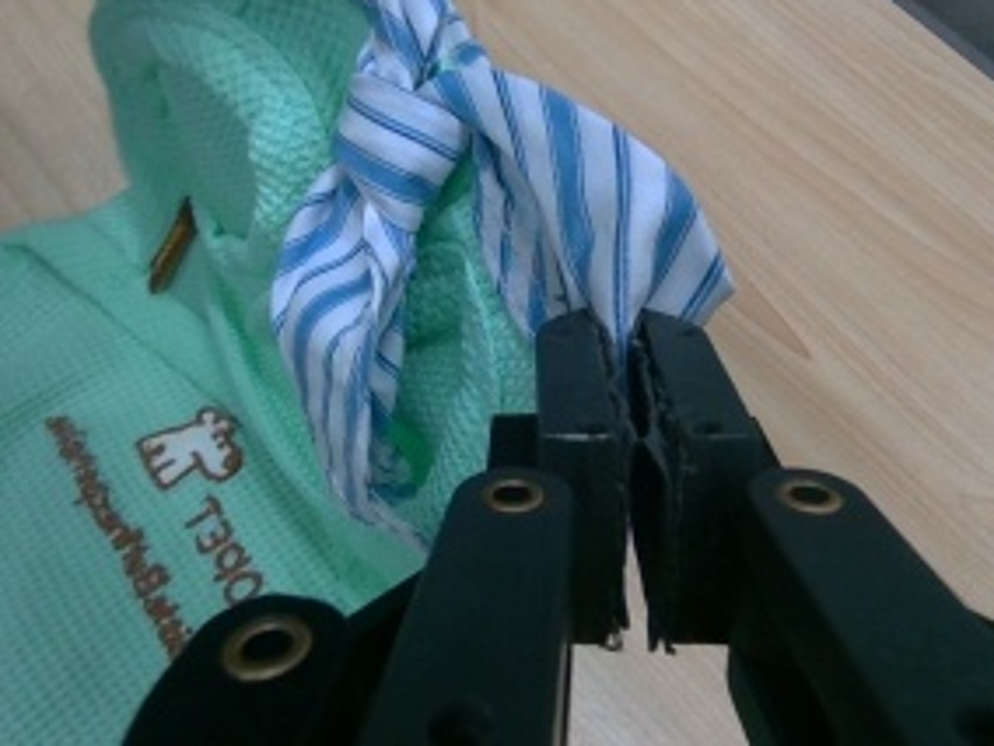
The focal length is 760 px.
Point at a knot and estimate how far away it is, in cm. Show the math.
Position in the image: (404, 141)
Edge pixels: (339, 116), (443, 182)
Span in pixels = √((443 − 339)² + (182 − 116)²) = 123 px
True span ≈ 1.6 cm
Depth = focal length × true span ÷ span in pixels = 760 × 1.6 ÷ 123 = 9.9 cm
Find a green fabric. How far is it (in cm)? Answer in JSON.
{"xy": [33, 544], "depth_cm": 17.6}
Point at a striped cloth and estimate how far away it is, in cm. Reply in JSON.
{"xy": [596, 239], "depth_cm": 9.5}
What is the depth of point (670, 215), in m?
0.095
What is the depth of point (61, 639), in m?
0.168
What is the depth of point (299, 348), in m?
0.101
